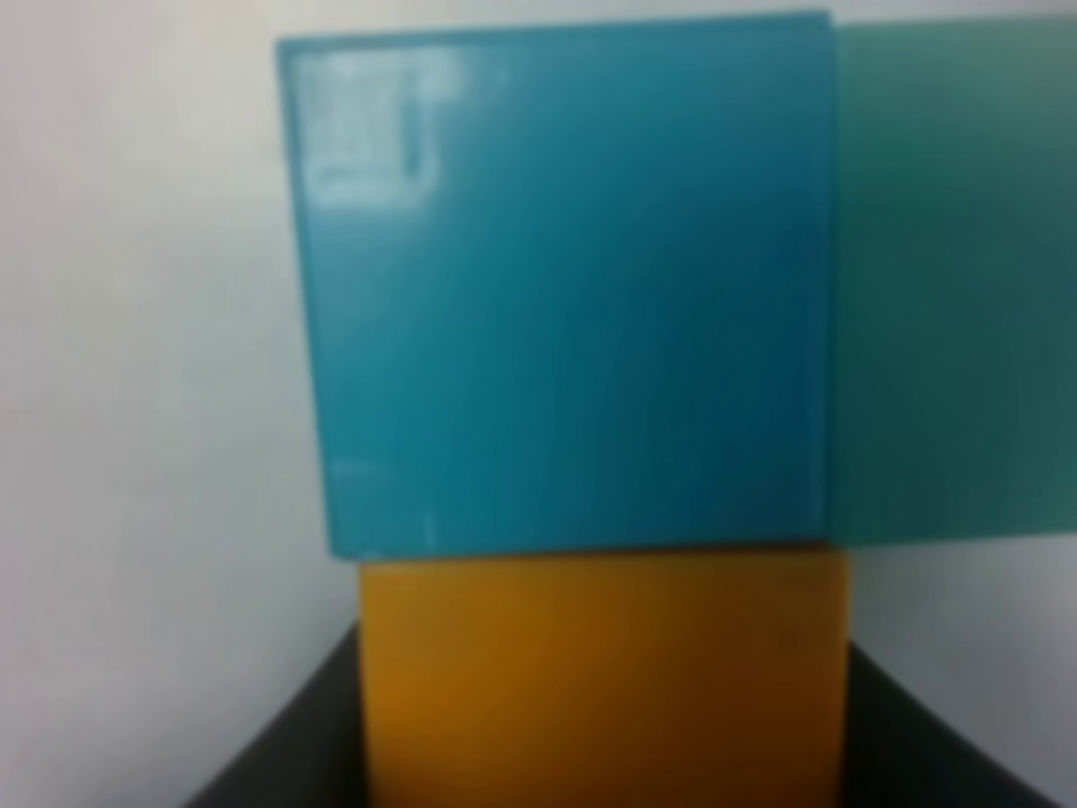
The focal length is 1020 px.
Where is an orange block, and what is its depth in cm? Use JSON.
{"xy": [603, 675], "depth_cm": 9.0}
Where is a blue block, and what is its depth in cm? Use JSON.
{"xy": [564, 305], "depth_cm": 8.2}
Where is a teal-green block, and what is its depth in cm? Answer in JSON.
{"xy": [953, 287], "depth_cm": 8.7}
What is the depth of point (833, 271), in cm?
8.3
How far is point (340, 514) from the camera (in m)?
0.086
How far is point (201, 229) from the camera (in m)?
0.117
